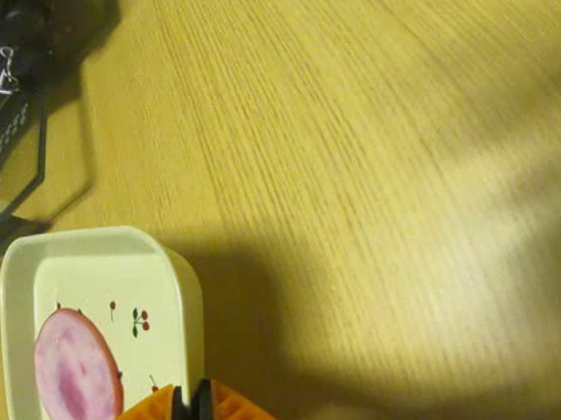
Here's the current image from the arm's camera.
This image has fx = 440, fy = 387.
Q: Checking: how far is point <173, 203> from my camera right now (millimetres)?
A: around 228 mm
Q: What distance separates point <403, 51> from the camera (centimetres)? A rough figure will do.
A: around 16 cm
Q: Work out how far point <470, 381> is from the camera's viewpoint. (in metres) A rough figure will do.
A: around 0.13 m
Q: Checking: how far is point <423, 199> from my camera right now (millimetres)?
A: around 154 mm
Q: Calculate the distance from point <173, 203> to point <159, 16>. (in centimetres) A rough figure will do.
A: around 15 cm
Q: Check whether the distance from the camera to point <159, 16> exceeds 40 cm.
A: no
